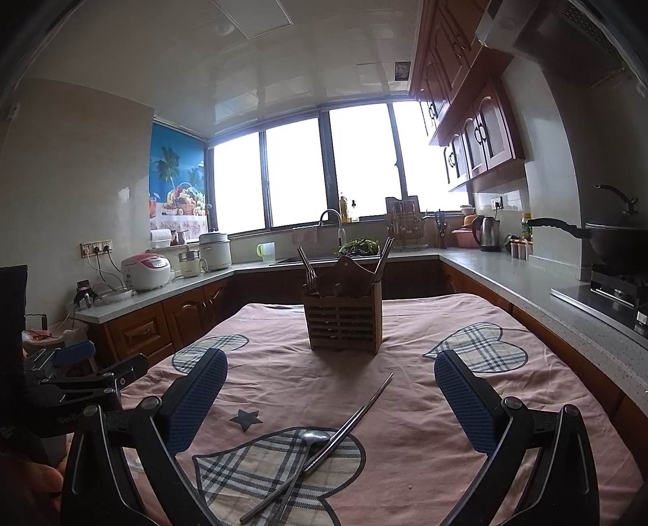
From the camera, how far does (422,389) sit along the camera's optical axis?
0.325 metres

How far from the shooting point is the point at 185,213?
2092mm

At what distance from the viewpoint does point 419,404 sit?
29.1 cm

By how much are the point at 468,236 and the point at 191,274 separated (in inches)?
79.80

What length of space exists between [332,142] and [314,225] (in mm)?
872

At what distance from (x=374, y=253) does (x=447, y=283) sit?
603 millimetres

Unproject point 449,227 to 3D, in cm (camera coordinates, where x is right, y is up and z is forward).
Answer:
(96.0, 40.0, 180.3)

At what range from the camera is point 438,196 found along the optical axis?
2046 millimetres

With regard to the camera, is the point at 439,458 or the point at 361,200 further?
the point at 361,200

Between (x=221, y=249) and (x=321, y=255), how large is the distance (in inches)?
32.48

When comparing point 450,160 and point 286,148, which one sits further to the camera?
point 286,148

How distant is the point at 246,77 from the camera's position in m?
1.374

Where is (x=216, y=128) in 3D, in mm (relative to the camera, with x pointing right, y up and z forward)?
(-1237, 1634, 2170)

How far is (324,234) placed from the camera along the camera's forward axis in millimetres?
2106

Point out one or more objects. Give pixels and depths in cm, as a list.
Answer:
- metal spoon [304, 452]: 23.2 cm
- wooden utensil holder [343, 321]: 47.4 cm

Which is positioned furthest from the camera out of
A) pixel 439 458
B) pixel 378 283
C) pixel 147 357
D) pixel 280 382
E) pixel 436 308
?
pixel 147 357

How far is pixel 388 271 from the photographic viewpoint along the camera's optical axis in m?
1.525

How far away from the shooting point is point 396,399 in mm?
314
